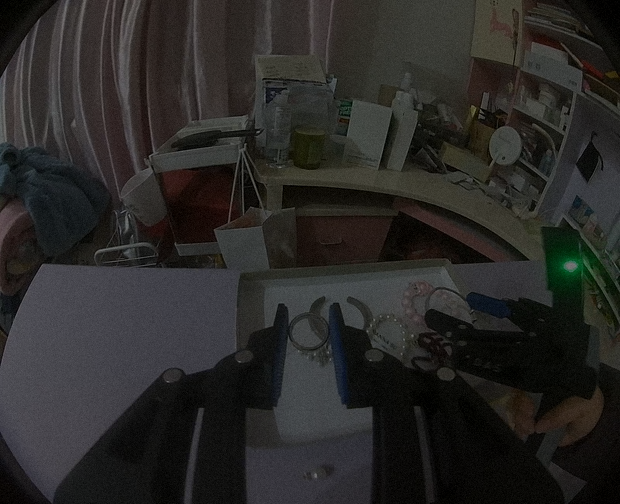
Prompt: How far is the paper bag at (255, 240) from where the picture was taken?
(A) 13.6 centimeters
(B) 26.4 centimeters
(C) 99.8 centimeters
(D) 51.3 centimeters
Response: (D)

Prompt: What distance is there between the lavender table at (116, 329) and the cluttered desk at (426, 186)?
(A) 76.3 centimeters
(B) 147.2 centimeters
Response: (A)

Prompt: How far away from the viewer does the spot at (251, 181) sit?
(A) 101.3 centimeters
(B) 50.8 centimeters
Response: (B)

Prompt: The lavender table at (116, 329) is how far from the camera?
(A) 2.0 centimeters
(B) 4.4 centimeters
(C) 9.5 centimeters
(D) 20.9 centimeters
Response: (D)

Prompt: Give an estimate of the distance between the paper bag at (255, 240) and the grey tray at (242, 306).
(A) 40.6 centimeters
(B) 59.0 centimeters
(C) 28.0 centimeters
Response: (C)

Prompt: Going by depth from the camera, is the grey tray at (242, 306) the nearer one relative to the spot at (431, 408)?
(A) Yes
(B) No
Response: (B)

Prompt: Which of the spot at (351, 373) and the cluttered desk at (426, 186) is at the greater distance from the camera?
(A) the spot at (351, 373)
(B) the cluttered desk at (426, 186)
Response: (B)

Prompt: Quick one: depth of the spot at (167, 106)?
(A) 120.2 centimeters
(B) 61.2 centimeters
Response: (B)

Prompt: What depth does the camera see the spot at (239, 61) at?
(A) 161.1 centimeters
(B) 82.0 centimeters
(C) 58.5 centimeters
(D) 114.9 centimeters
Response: (C)

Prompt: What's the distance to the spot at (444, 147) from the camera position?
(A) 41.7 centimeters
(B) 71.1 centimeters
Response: (B)

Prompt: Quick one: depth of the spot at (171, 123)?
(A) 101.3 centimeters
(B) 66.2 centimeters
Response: (B)

